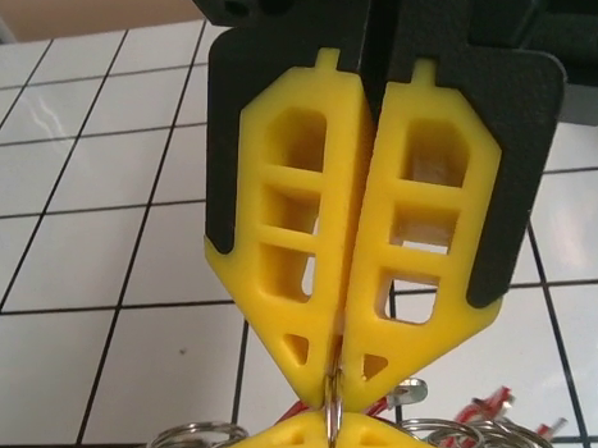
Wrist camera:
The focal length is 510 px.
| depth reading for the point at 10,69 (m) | 0.631 |
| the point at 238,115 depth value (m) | 0.089 |
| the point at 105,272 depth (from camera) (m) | 0.400 |
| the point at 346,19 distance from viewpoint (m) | 0.084 |
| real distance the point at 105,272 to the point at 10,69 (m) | 0.374 |
